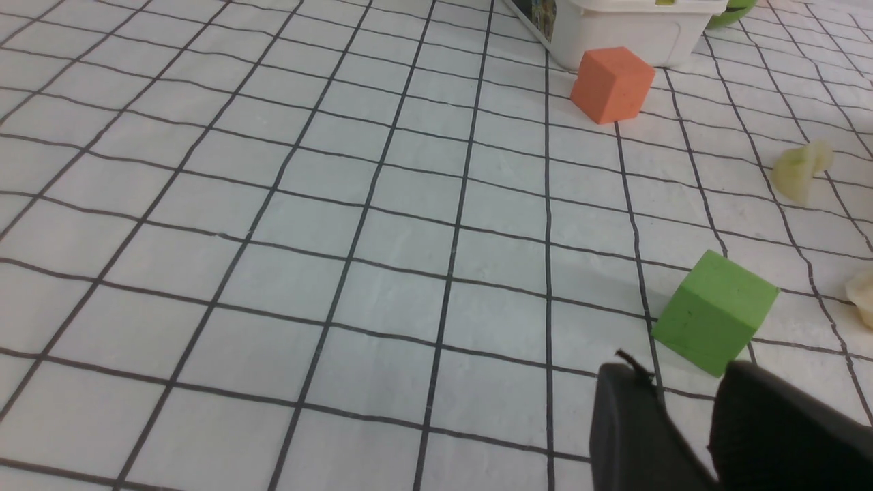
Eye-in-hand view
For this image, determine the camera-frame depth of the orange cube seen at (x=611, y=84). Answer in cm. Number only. 39.7
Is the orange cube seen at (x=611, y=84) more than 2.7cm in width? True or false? true
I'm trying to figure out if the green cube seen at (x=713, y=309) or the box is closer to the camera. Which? green cube
